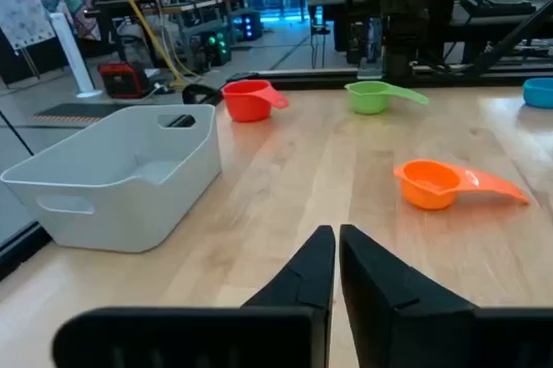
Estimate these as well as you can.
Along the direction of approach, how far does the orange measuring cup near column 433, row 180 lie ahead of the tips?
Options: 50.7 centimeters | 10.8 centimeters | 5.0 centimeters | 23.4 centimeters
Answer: 23.4 centimeters
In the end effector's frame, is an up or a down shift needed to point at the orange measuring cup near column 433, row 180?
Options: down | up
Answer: down
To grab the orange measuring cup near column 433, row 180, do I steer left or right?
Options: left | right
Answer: right
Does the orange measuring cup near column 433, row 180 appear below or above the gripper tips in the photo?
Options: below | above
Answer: above
